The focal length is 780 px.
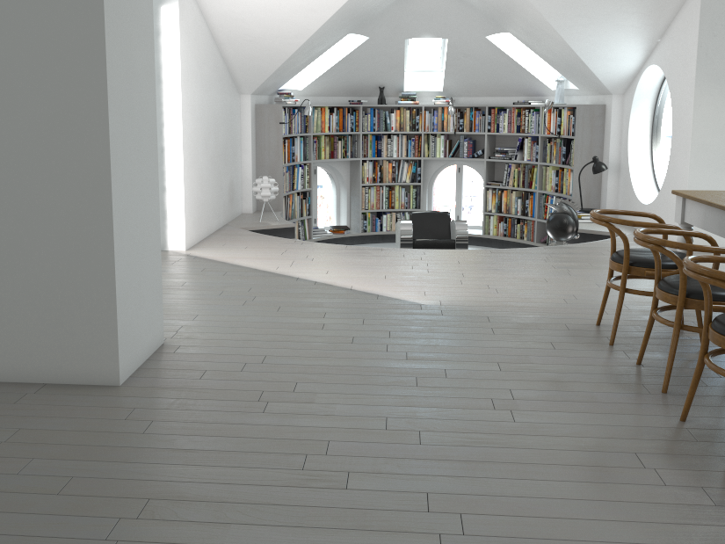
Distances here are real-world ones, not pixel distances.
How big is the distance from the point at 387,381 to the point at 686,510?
1.52m

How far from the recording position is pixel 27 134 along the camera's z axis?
3506 mm

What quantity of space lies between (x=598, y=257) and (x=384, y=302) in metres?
2.62

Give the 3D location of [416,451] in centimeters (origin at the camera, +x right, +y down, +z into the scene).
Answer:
(21, 70, 309)

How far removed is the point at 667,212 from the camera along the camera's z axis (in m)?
7.74

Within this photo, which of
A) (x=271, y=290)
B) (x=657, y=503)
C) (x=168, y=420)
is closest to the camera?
(x=657, y=503)

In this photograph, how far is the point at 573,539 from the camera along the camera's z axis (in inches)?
98.4

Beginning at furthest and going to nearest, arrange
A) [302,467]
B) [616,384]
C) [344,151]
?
1. [344,151]
2. [616,384]
3. [302,467]

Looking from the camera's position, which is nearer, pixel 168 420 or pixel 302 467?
pixel 302 467

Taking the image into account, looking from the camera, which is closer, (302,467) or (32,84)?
(302,467)

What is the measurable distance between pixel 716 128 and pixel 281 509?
6008mm

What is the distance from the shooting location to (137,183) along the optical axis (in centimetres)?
389

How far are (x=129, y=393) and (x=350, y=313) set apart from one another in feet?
5.88

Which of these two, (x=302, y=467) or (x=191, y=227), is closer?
(x=302, y=467)

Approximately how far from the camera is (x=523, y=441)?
3.20m

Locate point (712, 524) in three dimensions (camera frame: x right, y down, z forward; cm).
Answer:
(112, 81, 261)

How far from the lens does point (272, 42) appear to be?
8.12 meters

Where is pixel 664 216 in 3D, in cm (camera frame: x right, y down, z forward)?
(299, -55, 781)

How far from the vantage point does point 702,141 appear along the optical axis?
280 inches

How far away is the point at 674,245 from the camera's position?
361 centimetres

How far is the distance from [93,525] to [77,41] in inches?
82.3

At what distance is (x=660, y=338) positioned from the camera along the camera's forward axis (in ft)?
15.2

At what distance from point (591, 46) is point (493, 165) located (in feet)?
11.5
